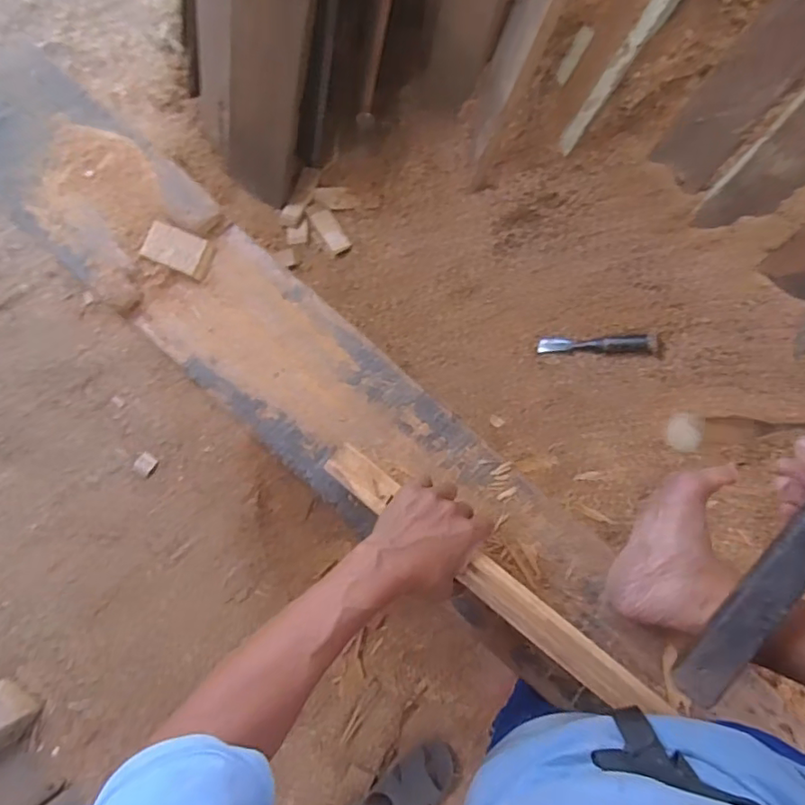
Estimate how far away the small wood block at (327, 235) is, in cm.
134.9
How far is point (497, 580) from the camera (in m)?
0.552
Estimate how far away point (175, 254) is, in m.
0.692
